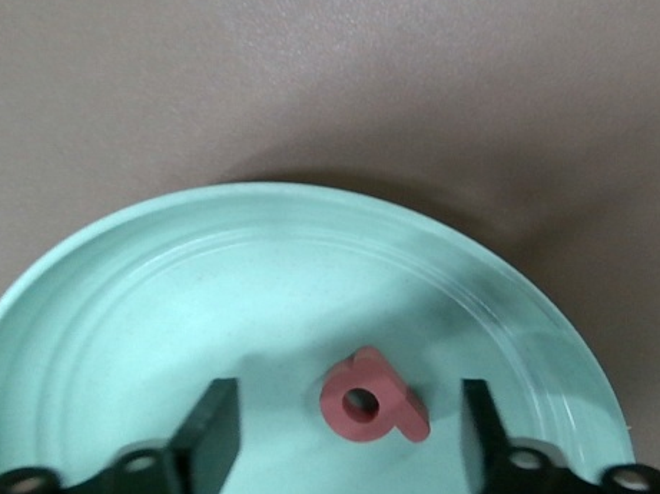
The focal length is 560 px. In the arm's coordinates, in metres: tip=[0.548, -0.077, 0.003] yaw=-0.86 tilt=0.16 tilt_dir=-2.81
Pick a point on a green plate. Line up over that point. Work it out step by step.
Green plate: at (136, 302)
Where the gripper would land: (349, 403)
Offset right in the image ≈ -0.064 m
Offset up in the image ≈ 0.030 m
Image right, in the arm's axes = (cos(yaw), sin(yaw)) = (cos(-0.86), sin(-0.86)) = (0.652, -0.758)
Image up, in the arm's axes = (-sin(yaw), cos(yaw)) = (0.758, 0.652)
Move = offset right × image right + offset up × image up = -0.064 × (0.652, -0.758) + 0.030 × (0.758, 0.652) = (-0.019, 0.068) m
Target = tip + move = (0.548, -0.077) + (-0.019, 0.068) = (0.529, -0.009) m
Distance to move = √((-0.019)² + 0.068²) = 0.071 m
Lined up already (within 0.02 m)? 0.071 ≥ 0.02, so no
